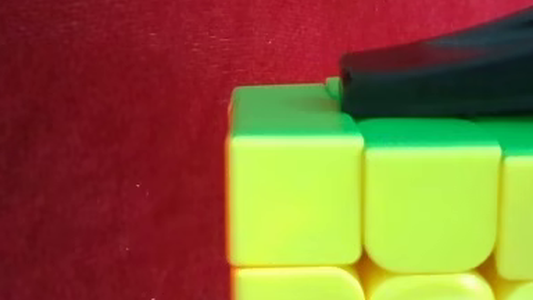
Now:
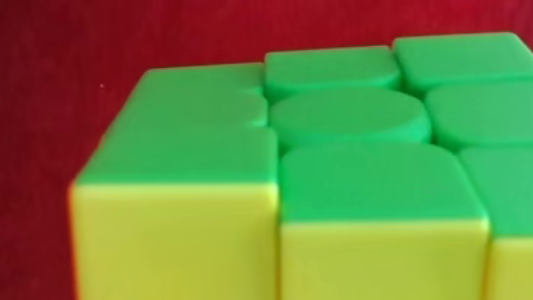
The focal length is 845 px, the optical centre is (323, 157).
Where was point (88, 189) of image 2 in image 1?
moved
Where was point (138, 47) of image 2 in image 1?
[174, 149]
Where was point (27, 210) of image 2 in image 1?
out of view
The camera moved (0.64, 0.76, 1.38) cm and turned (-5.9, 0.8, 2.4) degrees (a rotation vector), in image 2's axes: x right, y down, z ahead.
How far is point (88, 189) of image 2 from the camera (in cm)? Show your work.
Same point in image 1: it moved, so can't triangulate
Depth ≈ 7.1 cm
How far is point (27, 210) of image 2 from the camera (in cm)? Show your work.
Same point in image 1: out of view, so can't triangulate
Depth ≈ 34.5 cm
